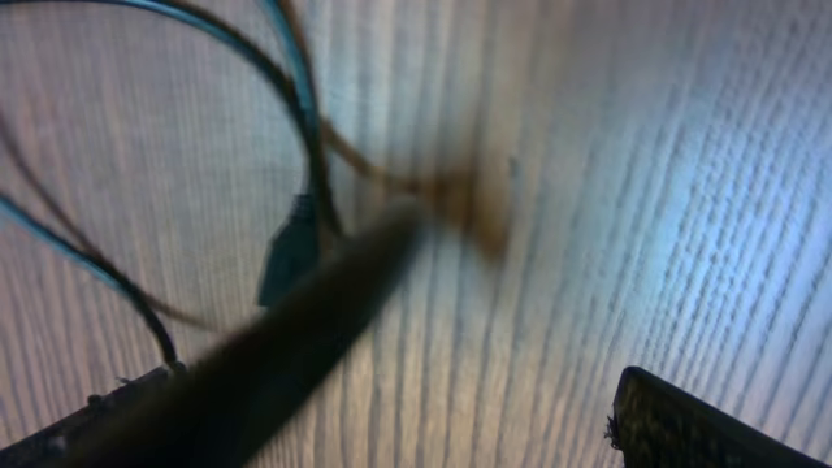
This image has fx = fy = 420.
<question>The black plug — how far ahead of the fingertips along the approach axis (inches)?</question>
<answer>2.2 inches</answer>
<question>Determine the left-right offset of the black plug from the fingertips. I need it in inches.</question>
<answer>1.6 inches to the left</answer>
